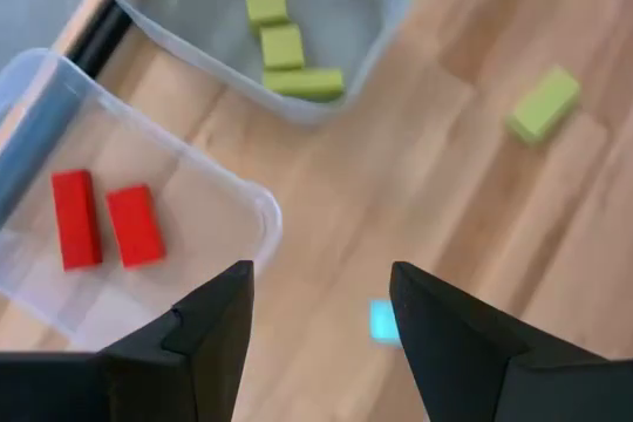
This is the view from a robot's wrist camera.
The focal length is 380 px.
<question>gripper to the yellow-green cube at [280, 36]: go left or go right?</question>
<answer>Left</answer>
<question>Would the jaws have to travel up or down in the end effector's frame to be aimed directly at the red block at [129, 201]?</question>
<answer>Down</answer>
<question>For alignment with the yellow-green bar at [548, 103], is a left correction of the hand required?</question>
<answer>No</answer>
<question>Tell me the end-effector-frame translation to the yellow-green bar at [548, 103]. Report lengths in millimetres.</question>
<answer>Right by 201 millimeters, up by 35 millimeters, forward by 232 millimeters</answer>
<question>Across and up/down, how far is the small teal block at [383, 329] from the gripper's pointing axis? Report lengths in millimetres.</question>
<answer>Right by 61 millimeters, down by 134 millimeters</answer>
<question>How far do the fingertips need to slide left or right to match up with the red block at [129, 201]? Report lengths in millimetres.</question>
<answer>Left by 137 millimeters</answer>
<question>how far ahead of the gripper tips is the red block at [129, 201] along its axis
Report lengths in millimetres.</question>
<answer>Approx. 180 millimeters</answer>
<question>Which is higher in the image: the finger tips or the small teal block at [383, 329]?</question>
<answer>The finger tips</answer>
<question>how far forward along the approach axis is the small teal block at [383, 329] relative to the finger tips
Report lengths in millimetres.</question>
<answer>Approx. 156 millimeters</answer>
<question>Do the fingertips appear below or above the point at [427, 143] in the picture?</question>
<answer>Below</answer>
